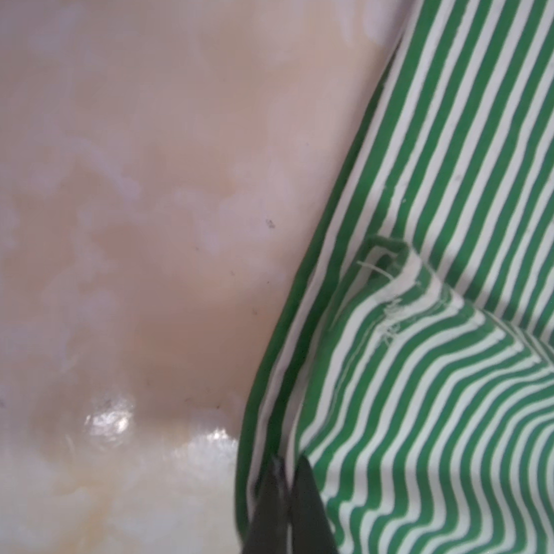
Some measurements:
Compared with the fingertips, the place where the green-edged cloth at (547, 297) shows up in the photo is higher.
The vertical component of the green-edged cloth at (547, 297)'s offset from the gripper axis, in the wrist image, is 28mm up.
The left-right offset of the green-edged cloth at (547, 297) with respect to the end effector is 97mm right.
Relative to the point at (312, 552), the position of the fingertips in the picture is higher.
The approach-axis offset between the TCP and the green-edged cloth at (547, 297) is 47mm.
